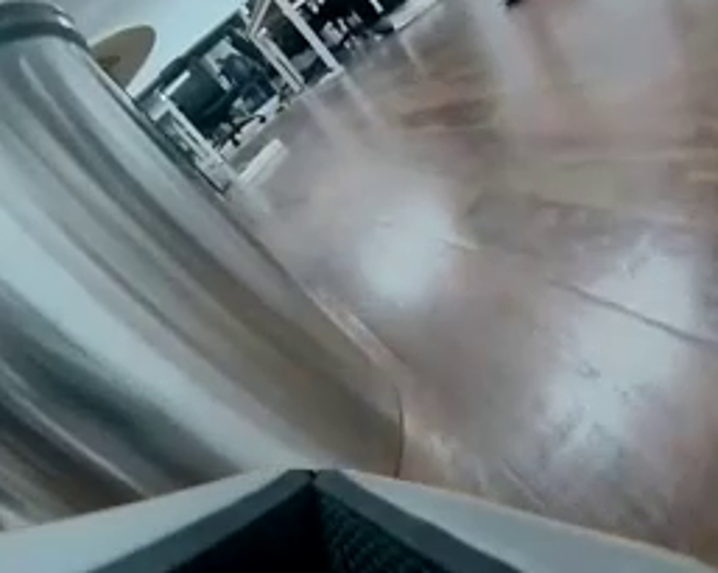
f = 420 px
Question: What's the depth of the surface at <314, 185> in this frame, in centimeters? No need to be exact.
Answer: 79 centimeters, roughly.

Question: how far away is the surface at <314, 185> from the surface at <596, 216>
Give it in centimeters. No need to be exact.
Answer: It's about 60 centimeters.

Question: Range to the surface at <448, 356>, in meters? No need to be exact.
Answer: Roughly 0.27 meters.

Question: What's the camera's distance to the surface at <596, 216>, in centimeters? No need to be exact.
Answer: Roughly 27 centimeters.

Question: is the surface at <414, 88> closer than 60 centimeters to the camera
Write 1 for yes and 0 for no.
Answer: 0

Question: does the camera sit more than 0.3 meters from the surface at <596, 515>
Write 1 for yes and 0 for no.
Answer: 0

